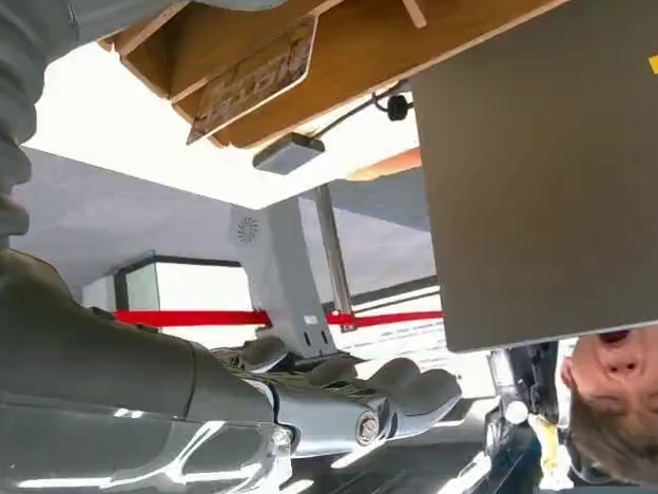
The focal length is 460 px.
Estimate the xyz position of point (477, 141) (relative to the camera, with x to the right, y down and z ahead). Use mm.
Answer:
(98, -69, 301)

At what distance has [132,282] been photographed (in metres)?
3.307

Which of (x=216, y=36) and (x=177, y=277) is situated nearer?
(x=216, y=36)

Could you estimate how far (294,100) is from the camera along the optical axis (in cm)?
18.9

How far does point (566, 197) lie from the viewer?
0.841 feet

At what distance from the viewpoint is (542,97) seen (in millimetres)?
285

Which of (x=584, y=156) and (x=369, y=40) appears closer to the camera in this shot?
(x=369, y=40)

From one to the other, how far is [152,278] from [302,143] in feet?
9.766

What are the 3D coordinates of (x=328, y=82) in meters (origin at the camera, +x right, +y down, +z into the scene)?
(0.000, -0.065, 0.182)

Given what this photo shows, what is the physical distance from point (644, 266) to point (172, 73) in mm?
240

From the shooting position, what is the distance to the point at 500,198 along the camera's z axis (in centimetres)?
27.8

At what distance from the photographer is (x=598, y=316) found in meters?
0.227

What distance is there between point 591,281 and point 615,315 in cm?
2.1

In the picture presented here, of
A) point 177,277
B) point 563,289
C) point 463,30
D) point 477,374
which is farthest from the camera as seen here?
point 477,374

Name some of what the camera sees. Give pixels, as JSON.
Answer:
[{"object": "brownish printed card", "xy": [253, 79]}]

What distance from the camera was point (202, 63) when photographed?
184 millimetres

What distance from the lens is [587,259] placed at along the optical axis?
9.41 inches

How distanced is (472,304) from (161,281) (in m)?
3.185
